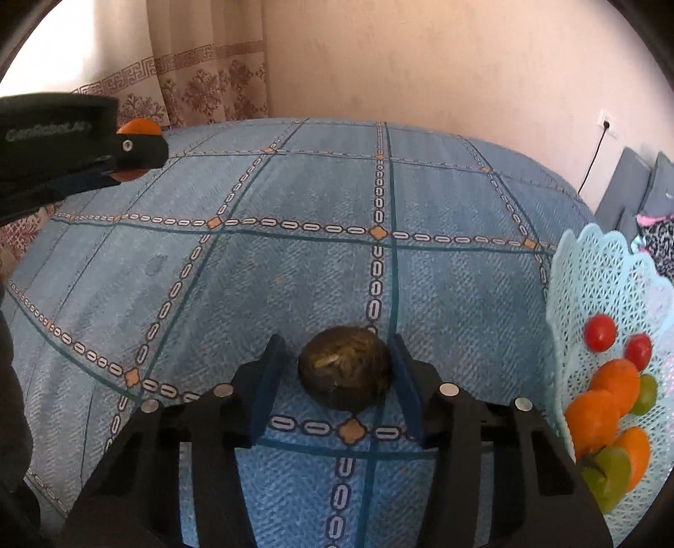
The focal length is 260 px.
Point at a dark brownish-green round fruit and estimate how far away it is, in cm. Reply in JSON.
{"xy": [344, 371], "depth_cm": 9.6}
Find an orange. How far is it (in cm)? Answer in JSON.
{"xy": [141, 125], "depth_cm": 9.3}
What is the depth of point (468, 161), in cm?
25.7
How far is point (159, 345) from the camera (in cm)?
12.1
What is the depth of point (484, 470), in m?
0.078
